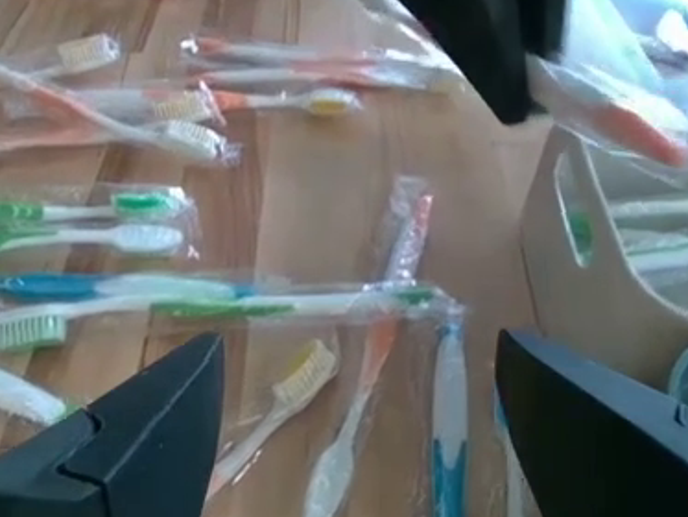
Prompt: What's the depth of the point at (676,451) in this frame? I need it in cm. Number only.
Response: 6.6

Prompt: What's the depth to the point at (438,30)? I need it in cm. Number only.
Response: 21.5

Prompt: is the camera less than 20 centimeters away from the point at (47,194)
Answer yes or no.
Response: No

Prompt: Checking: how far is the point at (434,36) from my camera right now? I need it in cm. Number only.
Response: 21.9

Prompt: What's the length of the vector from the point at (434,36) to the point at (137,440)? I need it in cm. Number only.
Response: 19.2

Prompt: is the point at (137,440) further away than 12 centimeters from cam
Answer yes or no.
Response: No

